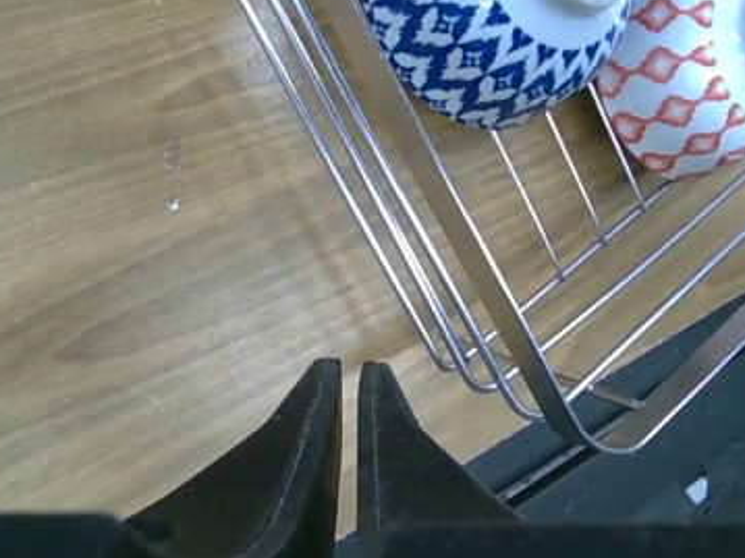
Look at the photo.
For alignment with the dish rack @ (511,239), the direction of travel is right.
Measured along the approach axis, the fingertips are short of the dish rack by 16.4 cm.
